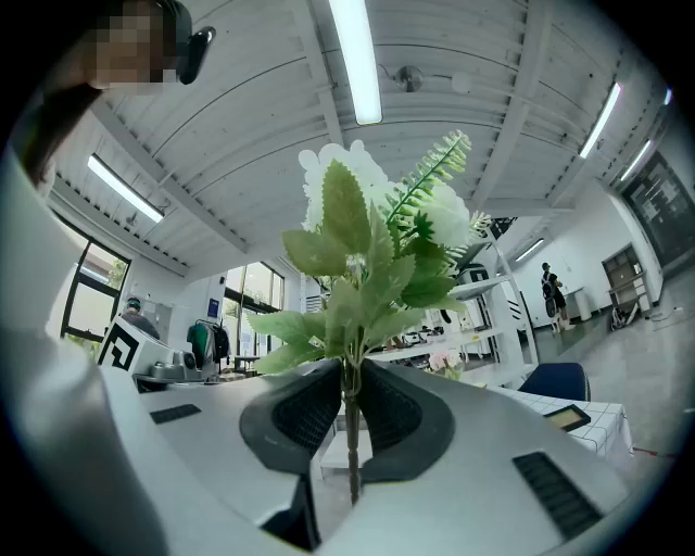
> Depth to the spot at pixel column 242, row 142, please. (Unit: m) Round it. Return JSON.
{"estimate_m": 1.1}
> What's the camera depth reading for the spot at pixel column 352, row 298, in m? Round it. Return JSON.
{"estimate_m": 0.1}
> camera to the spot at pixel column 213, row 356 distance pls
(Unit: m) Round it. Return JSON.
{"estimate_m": 2.8}
